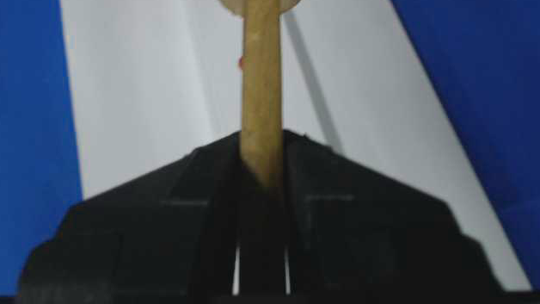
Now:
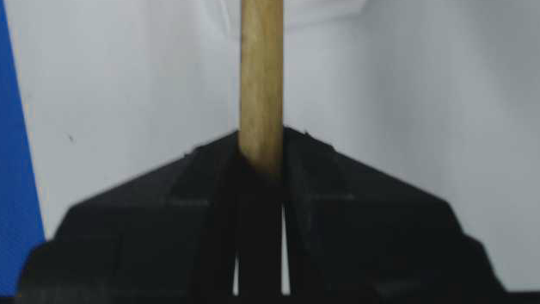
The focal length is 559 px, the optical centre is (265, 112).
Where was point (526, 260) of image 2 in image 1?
out of view
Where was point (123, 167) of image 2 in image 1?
out of view
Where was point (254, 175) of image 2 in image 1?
moved
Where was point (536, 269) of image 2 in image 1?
out of view
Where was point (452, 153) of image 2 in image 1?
out of view
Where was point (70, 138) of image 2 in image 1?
out of view
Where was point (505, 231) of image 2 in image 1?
out of view
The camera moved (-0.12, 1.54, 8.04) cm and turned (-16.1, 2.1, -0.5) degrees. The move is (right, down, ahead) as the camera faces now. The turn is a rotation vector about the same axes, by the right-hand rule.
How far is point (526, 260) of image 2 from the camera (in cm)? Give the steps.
Match in image 1: out of view, so can't triangulate
Depth ≈ 22.4 cm
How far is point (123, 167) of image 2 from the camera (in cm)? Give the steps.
Match in image 1: out of view, so can't triangulate
Depth ≈ 22.0 cm
